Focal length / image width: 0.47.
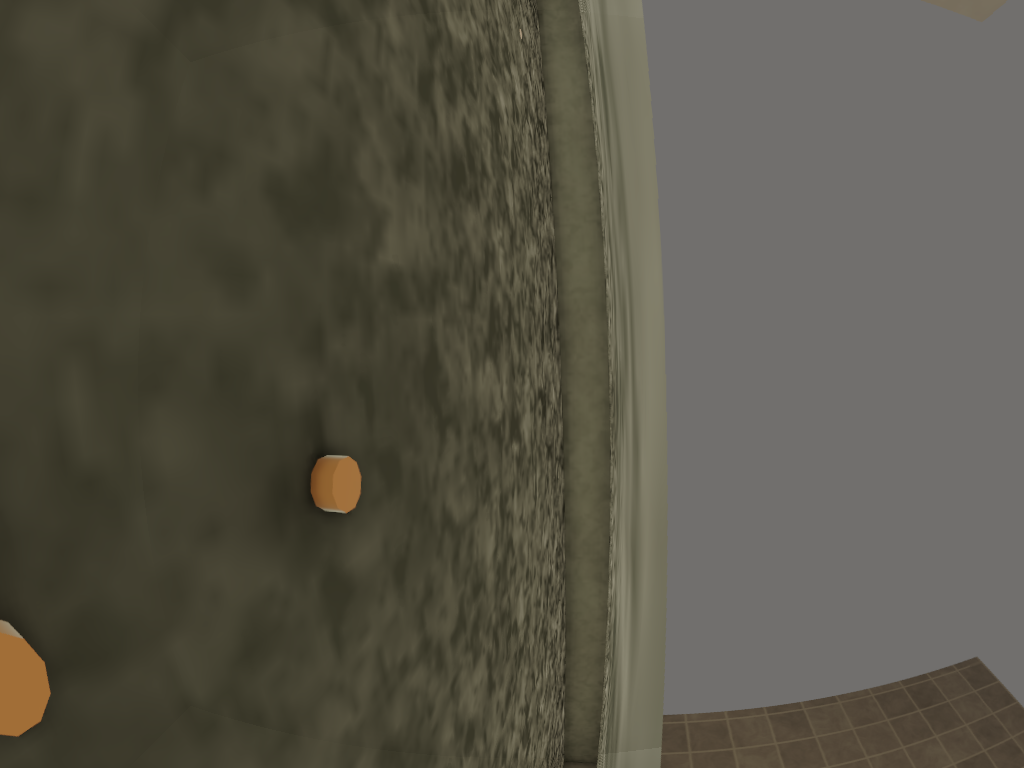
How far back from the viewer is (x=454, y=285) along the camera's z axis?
0.340 metres

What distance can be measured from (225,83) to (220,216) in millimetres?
45

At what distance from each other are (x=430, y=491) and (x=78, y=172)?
0.816ft

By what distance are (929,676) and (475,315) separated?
2216mm

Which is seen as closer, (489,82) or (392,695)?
(392,695)

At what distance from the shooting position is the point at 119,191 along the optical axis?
0.264 feet

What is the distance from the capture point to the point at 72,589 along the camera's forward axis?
6.5cm

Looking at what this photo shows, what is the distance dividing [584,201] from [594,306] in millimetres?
243

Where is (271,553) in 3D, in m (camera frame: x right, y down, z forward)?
(-0.080, 0.056, 0.138)

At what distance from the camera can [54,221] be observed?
64 mm

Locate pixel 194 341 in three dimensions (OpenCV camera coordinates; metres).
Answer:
(-0.087, -0.012, 0.111)

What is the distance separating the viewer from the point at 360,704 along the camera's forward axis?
0.177 meters

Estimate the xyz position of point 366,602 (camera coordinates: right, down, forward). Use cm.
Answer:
(-6.7, 10.1, 19.7)

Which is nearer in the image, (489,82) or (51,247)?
(51,247)

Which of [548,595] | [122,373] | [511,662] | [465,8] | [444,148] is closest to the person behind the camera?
[122,373]

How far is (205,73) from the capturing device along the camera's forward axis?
3.94 inches

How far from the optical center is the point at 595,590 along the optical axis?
111.6 cm

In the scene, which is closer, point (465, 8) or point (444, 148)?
point (444, 148)

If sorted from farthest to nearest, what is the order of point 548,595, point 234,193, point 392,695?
point 548,595, point 392,695, point 234,193

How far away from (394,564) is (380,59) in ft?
0.885

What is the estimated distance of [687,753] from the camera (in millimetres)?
1160

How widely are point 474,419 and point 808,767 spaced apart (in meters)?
1.640

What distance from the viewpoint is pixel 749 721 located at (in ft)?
4.071
